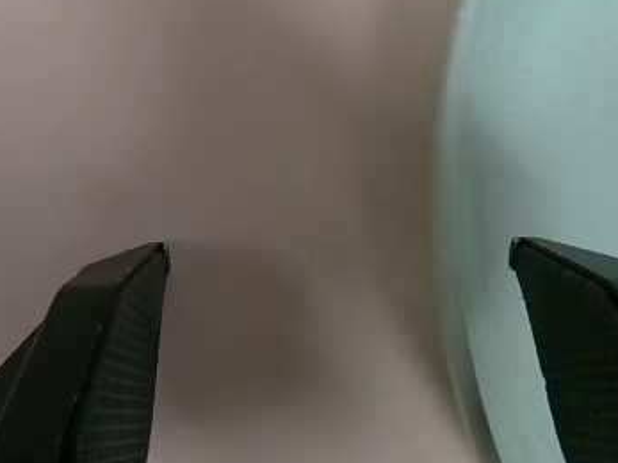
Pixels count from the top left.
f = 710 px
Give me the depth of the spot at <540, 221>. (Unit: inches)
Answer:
That's 4.6 inches.
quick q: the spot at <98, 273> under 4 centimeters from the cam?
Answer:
no
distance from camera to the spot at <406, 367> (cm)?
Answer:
Maybe 11.0 centimeters.
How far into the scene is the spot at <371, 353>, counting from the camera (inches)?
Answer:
Somewhere near 4.3 inches.
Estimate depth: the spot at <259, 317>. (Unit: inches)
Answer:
The spot at <259, 317> sits about 4.1 inches away.
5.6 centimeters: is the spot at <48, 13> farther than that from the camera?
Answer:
yes
